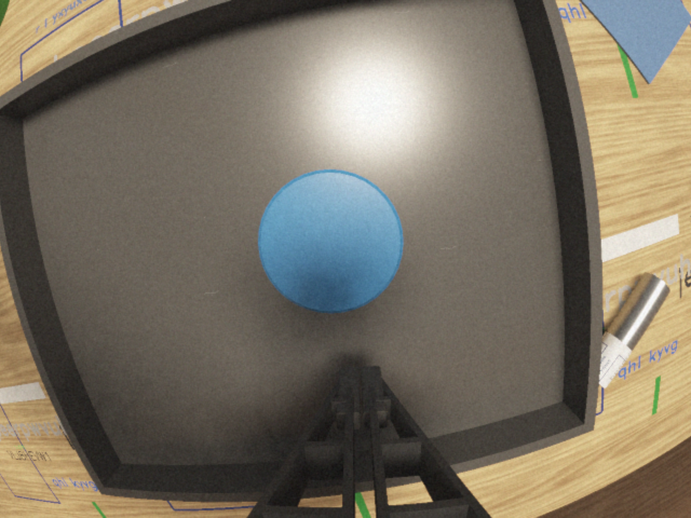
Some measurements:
Does the gap between the lens and the tray at (186,189) exceed 10 cm? Format: JSON
=> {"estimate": true}
Guess how far the cylinder at (330,241) is from the lens. Report lengths in cm. Format: JSON
=> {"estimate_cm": 15.6}
Tell me if the point at (583,171) is nearer to the camera than 20 cm. Format: JSON
=> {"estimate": true}
Which sits closer to the camera, the point at (637,380) or the point at (396,237), in this frame? Format: JSON
=> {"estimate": "point at (396,237)"}
